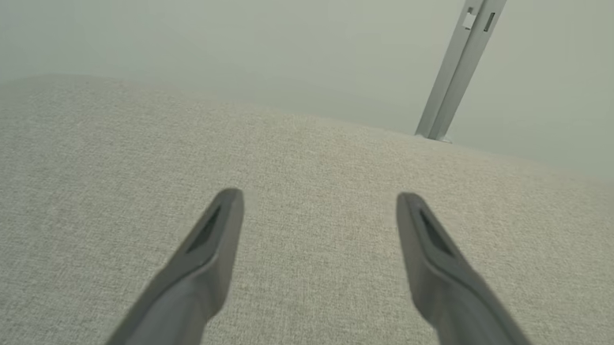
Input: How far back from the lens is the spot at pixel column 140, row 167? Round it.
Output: 31 cm
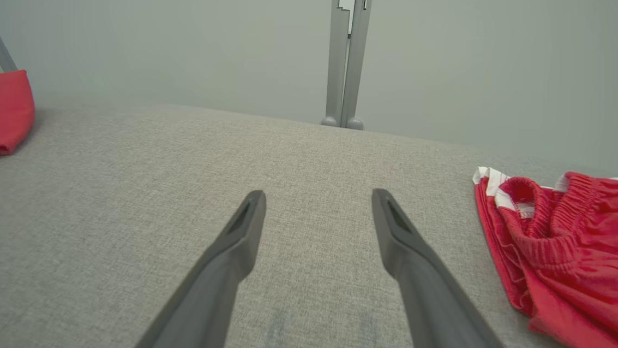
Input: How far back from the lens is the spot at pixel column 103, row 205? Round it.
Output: 21 cm
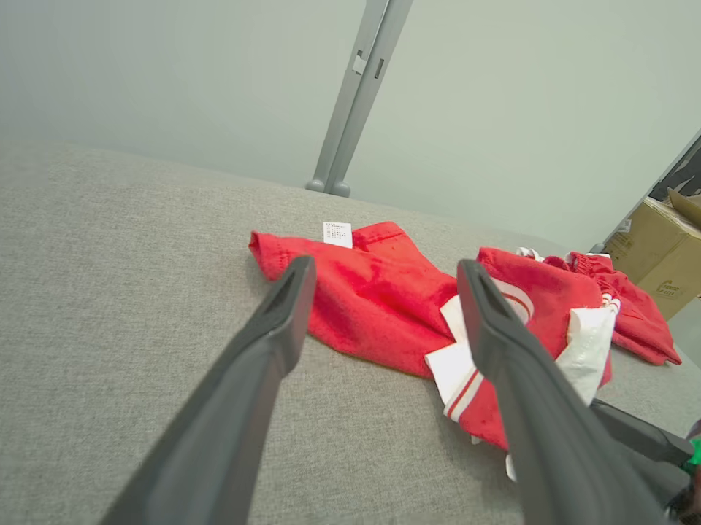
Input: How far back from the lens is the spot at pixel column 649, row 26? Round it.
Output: 78 cm
